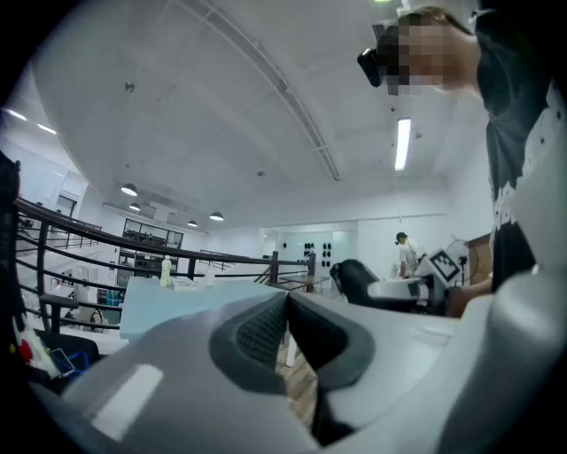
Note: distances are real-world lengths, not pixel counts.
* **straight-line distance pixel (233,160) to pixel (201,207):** 164.0 in
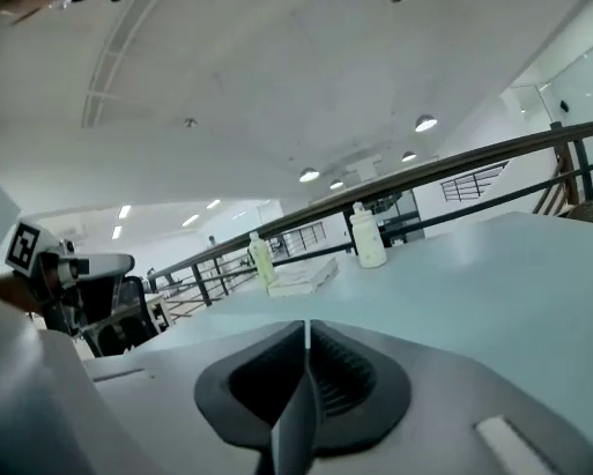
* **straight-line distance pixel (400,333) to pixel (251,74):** 139.6 in
